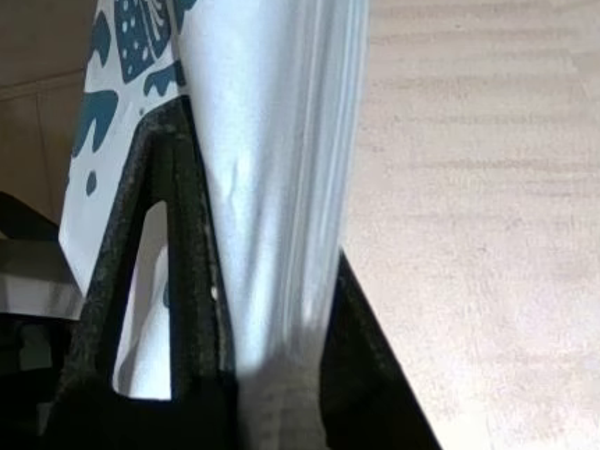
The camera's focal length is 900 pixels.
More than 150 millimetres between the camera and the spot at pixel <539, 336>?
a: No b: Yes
b
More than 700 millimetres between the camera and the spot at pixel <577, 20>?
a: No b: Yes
a
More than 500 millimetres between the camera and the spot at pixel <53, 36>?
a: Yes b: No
a
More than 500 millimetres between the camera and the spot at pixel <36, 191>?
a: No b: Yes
b
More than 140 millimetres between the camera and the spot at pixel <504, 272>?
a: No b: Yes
b
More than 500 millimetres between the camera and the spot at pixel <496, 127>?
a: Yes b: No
b
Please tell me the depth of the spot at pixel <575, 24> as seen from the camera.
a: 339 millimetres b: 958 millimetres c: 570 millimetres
a
